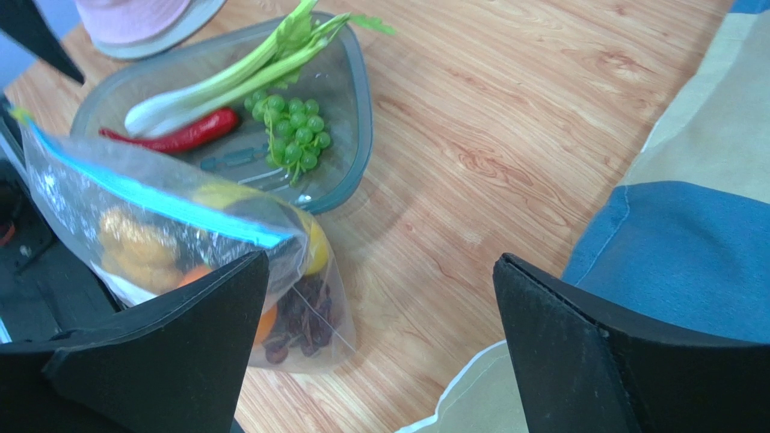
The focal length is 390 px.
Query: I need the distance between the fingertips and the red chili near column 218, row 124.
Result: ~41.3 centimetres.
